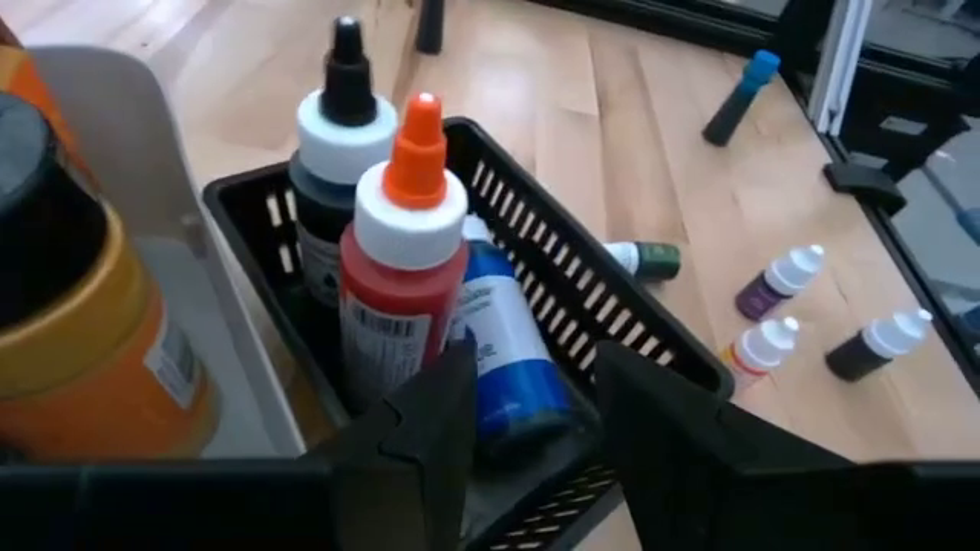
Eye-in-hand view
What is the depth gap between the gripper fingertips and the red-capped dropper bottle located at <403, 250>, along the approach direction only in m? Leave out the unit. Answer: 0.014
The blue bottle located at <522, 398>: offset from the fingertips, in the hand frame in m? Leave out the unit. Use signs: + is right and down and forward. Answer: -0.001, 0.033, 0.038
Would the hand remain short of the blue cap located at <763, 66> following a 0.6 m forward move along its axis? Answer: No.
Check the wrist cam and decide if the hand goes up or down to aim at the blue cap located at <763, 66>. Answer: up
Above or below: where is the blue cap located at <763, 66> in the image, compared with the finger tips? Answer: Above.
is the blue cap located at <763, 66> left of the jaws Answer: No.
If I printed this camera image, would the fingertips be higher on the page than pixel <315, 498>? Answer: Yes.
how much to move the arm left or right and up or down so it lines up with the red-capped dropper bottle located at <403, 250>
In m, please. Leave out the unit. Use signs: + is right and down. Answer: -0.031, -0.022
